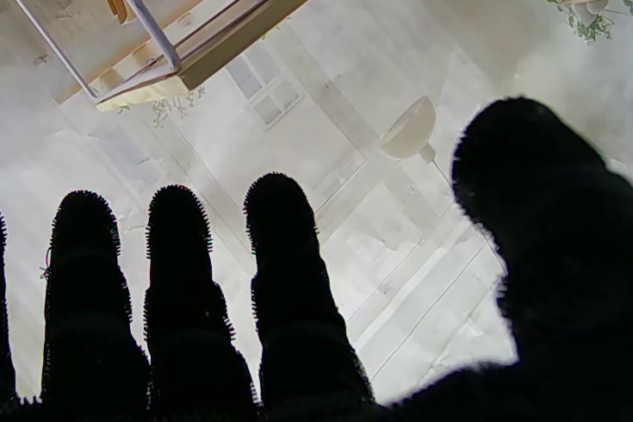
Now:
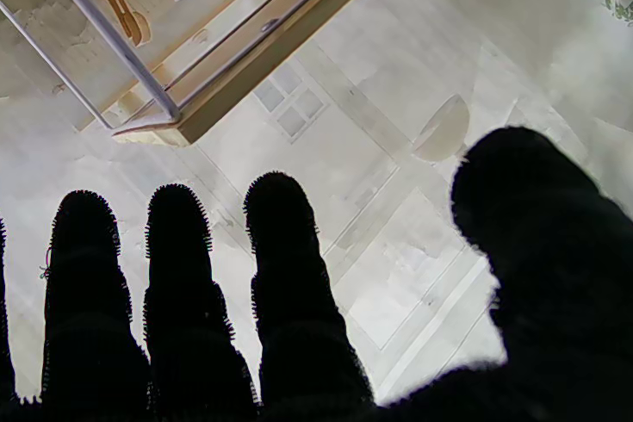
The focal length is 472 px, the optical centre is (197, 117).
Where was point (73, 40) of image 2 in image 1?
[58, 12]
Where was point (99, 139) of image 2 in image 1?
[78, 113]
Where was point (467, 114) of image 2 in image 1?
[433, 115]
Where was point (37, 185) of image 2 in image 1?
[13, 156]
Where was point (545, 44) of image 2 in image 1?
[510, 55]
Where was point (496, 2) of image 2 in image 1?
[468, 11]
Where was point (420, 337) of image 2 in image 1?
[374, 323]
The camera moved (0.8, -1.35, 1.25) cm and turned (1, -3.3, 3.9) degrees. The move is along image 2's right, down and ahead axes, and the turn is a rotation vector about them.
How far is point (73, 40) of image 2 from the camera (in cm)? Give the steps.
Same point in image 1: (58, 12)
Lens distortion: small
Corrected for the turn = (58, 12) rotated by (-1, 3.3, -3.9) degrees = (81, 31)
Parallax in y = 31 - 40 = -9 px, too small to triangulate
Depth ≈ 64.7 cm
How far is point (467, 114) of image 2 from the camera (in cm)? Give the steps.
Same point in image 1: (433, 115)
Lens distortion: small
Corrected for the turn = (433, 115) rotated by (-1, 3.3, -3.9) degrees = (468, 106)
Parallax in y = 106 - 114 = -8 px, too small to triangulate
Depth ≈ 78.7 cm
